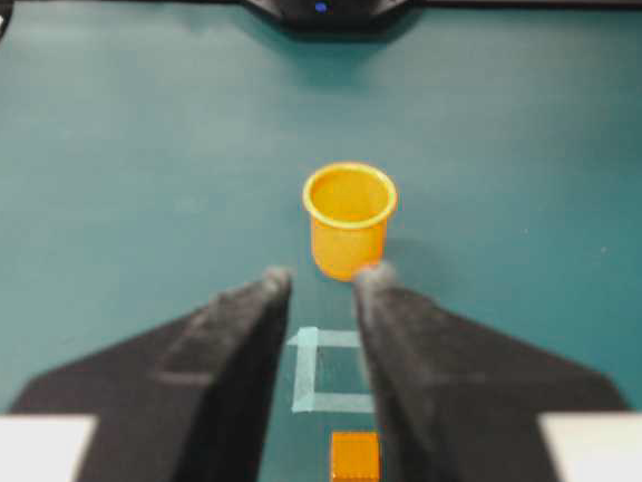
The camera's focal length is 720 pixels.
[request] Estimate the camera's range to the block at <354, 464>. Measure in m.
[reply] Looks like 0.368 meters.
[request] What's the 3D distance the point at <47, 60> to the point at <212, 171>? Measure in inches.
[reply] Around 8.7 inches, point to point.
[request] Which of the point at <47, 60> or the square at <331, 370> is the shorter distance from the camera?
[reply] the square at <331, 370>
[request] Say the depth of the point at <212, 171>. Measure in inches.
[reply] I'd say 22.0 inches.
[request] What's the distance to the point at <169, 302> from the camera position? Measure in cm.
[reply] Somewhere near 46.8 centimeters.
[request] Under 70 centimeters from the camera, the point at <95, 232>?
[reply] yes
